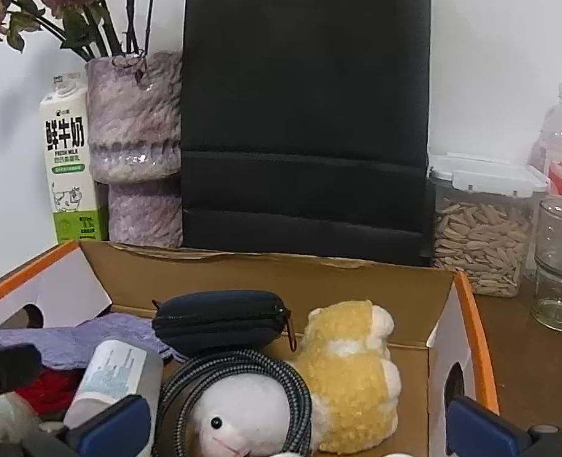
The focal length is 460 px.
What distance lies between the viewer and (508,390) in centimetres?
28.8

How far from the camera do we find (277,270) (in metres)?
0.351

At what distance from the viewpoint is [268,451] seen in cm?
22.2

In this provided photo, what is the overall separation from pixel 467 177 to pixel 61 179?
49.4 centimetres

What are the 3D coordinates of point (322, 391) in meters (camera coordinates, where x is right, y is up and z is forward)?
(0.021, -0.083, 0.223)

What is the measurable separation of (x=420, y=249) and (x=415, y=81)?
0.524ft

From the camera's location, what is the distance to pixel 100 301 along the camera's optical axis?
1.287ft

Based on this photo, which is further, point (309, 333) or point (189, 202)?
point (189, 202)

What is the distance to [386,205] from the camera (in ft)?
1.405

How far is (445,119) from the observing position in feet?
1.627

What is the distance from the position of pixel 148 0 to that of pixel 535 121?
49.5 cm

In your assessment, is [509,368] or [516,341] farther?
[516,341]

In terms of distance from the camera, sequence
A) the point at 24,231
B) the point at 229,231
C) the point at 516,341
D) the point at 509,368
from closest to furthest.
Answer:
the point at 509,368
the point at 516,341
the point at 229,231
the point at 24,231

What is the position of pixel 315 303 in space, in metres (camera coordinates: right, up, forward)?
(0.027, -0.058, 0.352)

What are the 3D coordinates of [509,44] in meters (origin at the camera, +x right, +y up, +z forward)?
(0.252, 0.217, 0.444)

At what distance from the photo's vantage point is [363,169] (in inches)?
16.83

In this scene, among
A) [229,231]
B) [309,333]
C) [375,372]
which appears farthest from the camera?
[229,231]

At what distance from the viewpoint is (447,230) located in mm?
424

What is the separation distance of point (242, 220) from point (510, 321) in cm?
28.8

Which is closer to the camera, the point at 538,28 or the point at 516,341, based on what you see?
the point at 516,341

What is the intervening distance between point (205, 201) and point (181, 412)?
0.961 feet

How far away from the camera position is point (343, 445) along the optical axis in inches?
8.83

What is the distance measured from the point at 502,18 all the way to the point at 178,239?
46.8 cm
